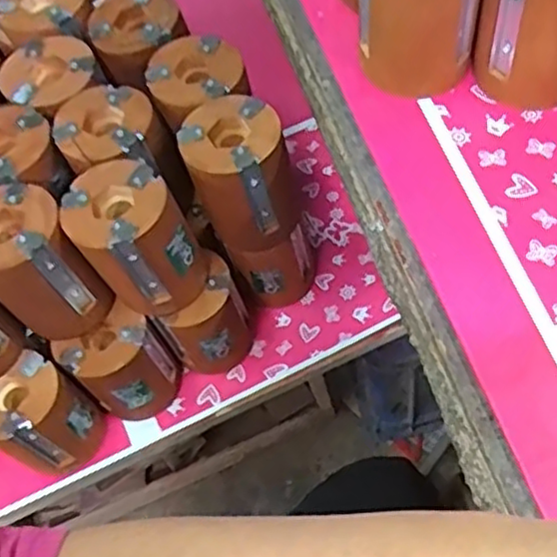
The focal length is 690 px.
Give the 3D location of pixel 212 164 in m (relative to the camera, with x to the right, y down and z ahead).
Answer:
(-0.047, -0.084, 0.551)

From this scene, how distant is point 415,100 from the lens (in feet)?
1.649

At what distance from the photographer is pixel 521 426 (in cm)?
35.7

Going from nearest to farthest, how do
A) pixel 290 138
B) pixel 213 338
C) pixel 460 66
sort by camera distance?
pixel 460 66, pixel 213 338, pixel 290 138

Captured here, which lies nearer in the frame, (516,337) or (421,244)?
(516,337)

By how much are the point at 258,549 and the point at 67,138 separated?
1.481 feet

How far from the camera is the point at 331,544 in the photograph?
0.215 m

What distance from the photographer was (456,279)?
411 mm

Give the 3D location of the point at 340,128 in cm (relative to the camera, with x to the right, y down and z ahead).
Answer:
(4.7, -10.5, 50.5)

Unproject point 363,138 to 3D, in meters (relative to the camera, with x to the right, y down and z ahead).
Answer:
(0.061, -0.095, 0.489)

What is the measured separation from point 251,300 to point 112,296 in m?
0.134

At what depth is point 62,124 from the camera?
0.602 metres

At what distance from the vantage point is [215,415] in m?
0.659

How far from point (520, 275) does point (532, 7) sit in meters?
0.160

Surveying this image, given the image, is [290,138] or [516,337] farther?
[290,138]

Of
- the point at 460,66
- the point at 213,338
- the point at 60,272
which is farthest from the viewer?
the point at 213,338

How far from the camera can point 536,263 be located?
1.349 feet

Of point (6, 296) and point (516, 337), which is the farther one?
point (6, 296)

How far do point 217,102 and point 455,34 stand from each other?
20.2 cm

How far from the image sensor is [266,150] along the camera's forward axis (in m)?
0.548

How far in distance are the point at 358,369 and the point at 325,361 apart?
1.249 ft

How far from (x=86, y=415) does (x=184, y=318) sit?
0.438ft

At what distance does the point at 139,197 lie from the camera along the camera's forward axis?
0.539m
